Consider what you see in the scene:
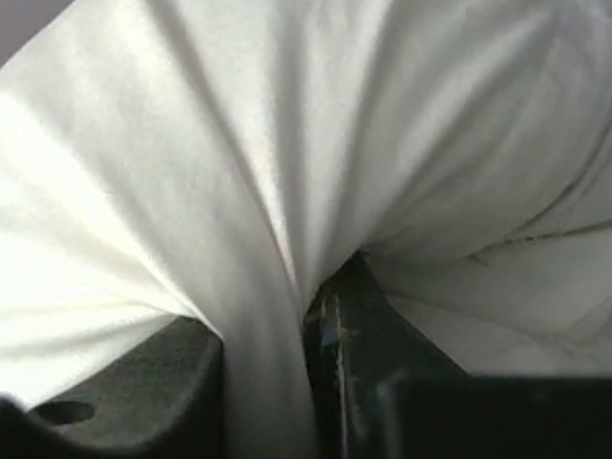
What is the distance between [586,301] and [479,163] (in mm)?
40

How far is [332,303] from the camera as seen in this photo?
11.2 centimetres

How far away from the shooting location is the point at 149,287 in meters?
0.11

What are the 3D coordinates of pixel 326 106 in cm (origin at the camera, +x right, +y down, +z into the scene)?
(0.3, -1.8, 12.0)

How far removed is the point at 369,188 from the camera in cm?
12.3

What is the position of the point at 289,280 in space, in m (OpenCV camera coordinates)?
(-0.002, 0.007, 0.112)

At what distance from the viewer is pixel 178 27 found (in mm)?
117

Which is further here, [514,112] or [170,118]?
[514,112]

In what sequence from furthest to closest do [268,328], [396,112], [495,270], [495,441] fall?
[495,270] > [396,112] > [268,328] > [495,441]

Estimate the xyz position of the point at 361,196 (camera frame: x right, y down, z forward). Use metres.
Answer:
(0.008, -0.005, 0.123)

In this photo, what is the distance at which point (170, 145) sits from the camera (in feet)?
0.37

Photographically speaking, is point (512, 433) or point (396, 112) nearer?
point (512, 433)

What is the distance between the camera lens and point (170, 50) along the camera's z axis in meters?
0.12

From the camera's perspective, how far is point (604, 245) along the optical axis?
156 mm

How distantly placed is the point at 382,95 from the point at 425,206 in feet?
0.07

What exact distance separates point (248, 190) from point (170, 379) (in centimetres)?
3.5

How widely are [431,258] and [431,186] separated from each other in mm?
17

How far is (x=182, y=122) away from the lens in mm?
112

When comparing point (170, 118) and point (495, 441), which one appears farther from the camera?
point (170, 118)

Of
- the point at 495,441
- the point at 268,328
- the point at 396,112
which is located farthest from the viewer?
the point at 396,112

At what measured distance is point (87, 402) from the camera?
80mm

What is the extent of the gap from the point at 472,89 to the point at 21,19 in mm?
525
